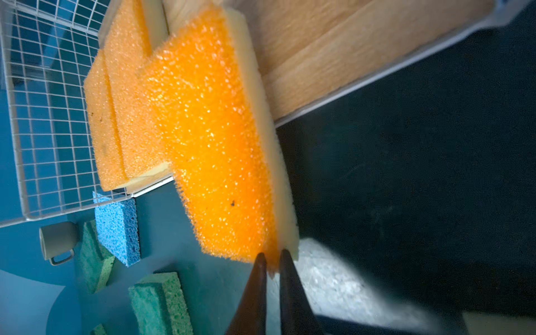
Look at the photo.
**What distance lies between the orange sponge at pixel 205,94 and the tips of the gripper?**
8.3 cm

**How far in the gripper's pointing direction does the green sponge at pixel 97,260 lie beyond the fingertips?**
12.7 cm

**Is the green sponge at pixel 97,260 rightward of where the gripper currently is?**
no

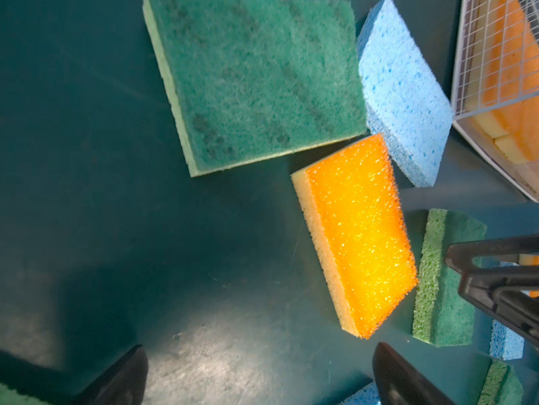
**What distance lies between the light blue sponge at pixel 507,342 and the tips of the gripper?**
37.7 cm

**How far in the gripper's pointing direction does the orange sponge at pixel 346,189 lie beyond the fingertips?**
6.3 cm

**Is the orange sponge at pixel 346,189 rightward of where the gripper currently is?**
yes

